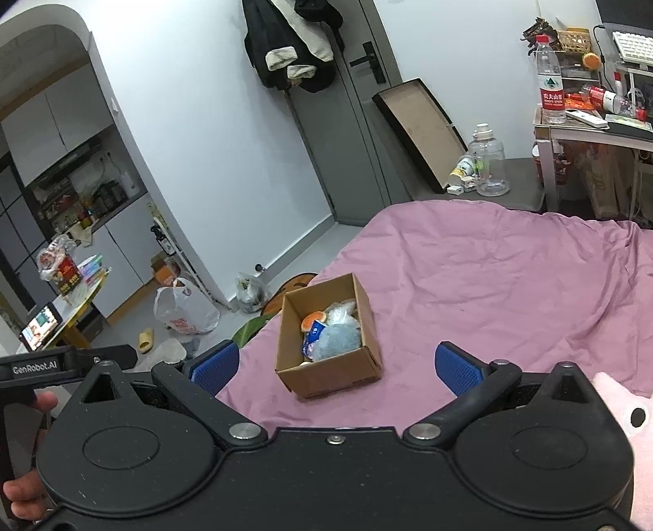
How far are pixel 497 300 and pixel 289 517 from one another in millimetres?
546

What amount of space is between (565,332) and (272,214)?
1.545 metres

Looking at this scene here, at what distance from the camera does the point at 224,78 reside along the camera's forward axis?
1.310 meters

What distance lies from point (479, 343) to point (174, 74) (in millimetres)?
1578

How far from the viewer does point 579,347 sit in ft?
1.065

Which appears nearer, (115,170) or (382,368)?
(382,368)

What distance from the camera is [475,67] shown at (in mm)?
865

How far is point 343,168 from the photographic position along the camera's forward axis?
169.9 cm

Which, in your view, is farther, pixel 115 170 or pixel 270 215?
pixel 115 170

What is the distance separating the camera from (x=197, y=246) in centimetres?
142.6

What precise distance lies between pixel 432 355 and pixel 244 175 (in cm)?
137.9

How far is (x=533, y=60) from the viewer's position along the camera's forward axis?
0.675 metres

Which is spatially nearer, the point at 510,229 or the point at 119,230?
the point at 510,229

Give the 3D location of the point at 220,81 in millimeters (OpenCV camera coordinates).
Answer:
(-550, -939, 1296)

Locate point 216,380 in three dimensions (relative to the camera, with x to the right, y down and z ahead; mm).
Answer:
(-42, 43, 105)

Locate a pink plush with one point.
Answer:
(626, 409)

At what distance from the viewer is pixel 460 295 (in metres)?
0.538

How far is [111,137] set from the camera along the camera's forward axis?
215.9 cm
